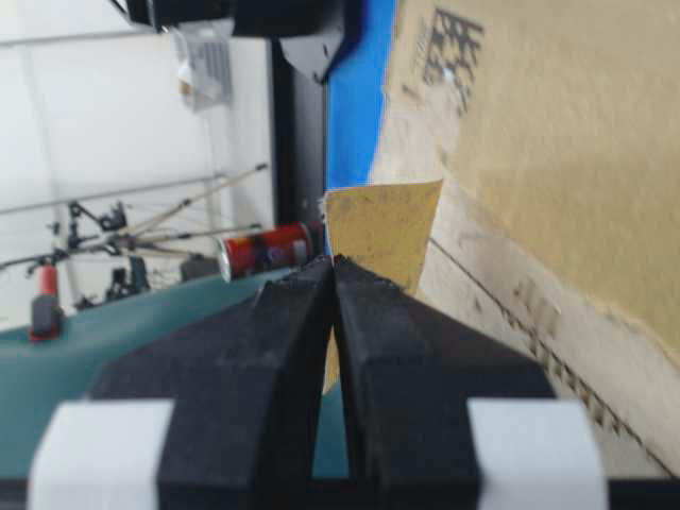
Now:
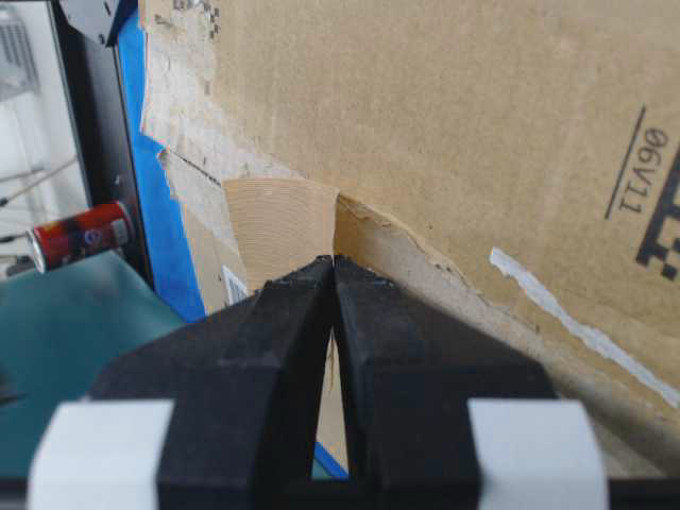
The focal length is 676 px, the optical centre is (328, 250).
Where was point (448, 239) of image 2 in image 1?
out of view
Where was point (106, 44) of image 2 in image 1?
[318, 81]
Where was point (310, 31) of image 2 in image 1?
[572, 127]
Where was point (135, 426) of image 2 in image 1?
on the gripper
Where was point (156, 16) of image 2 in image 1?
[402, 85]
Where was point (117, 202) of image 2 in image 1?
[300, 223]
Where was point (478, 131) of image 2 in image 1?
out of view
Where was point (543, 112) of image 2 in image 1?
out of view
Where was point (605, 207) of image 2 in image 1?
out of view
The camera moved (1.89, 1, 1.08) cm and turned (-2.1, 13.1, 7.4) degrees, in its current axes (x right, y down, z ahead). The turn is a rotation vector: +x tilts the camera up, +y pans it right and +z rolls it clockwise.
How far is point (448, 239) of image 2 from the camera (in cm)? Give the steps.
Same point in image 1: out of view, so can't triangulate
Depth by eye ~ 13.1 cm
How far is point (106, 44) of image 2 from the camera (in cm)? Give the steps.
Same point in image 1: (318, 81)
Lens distortion: small
Corrected for the turn = (318, 81) rotated by (2.1, -13.1, -7.4) degrees = (135, 61)
Disparity in x = 135 - 106 = 29 px
Pixels from centre = 135 - 328 = -193 px
Depth = (focal length * move right - pixels from centre * move ahead) / disparity = (676 * 1.89 - (-193) * 1.08) / 29 = (1277.64 - (-208.44)) / 29 = 1486.08 / 29 = 51.2 cm
